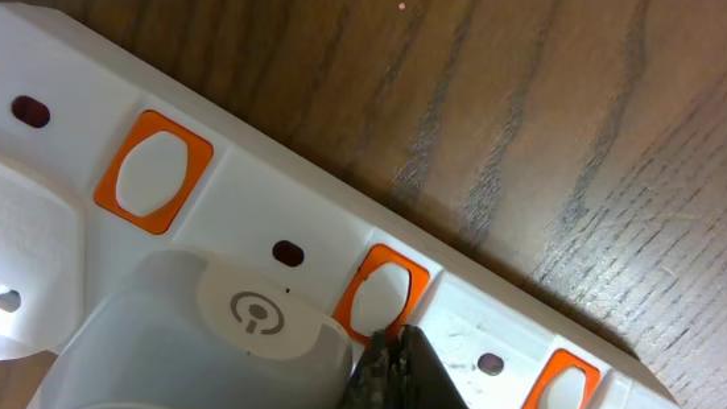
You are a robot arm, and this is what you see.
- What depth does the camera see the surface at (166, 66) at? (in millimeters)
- 101 millimeters
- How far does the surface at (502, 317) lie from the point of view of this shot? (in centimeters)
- 10.0 centimeters
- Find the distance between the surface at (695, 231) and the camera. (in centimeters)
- 11.1 centimeters
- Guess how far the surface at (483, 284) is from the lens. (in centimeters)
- 10.3 centimeters
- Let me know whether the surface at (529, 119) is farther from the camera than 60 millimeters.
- yes
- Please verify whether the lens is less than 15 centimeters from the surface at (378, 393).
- yes
